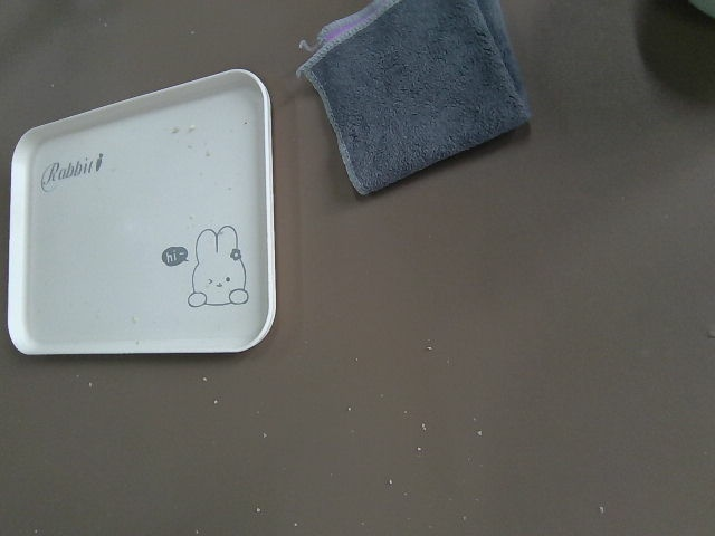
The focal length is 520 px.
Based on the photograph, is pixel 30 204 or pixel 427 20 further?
pixel 30 204

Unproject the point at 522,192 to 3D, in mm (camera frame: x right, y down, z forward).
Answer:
(102, -46, 322)

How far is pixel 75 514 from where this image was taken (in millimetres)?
464

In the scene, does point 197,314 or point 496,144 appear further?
point 197,314

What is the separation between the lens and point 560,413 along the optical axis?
0.30 m

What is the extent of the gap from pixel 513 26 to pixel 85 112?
1.310 ft

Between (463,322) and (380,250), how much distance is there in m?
0.07

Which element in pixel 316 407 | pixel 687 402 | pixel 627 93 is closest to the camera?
pixel 687 402

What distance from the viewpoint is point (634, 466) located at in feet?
0.94

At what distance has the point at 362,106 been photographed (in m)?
0.36

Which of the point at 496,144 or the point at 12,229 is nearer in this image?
the point at 496,144

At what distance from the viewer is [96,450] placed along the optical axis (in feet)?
1.51

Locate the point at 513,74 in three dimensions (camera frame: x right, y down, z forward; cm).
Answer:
(9.6, -12.0, 32.2)

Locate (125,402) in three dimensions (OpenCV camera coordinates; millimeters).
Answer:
(-203, 118, 448)

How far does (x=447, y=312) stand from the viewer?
337 mm

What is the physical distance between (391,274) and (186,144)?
0.22 metres

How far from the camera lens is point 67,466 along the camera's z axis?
0.47 m

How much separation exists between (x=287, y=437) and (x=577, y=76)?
311mm

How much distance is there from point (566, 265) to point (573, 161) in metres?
0.06

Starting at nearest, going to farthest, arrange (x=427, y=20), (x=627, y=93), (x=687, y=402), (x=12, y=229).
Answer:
(x=687, y=402) < (x=627, y=93) < (x=427, y=20) < (x=12, y=229)

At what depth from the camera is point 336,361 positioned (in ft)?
1.21

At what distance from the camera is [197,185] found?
0.43m

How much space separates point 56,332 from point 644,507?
494 mm
